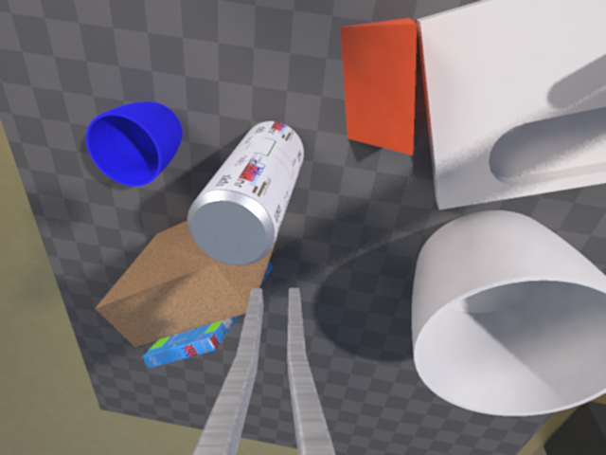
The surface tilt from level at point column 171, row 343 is 77 deg.
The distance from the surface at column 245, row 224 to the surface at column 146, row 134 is 0.178 m.
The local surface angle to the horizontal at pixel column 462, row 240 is 81 deg.
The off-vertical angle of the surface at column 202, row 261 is 0 deg.
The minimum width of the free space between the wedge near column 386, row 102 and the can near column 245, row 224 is 0.038 m.
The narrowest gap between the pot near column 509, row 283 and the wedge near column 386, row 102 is 0.085 m.
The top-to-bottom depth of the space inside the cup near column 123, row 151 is 0.050 m.
